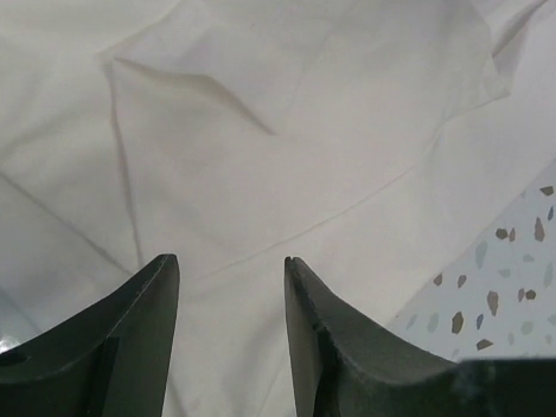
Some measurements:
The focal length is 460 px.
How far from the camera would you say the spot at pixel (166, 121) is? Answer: Approximately 21.8cm.
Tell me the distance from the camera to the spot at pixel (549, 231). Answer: Approximately 38.3cm.
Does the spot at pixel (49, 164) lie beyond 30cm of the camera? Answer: No.
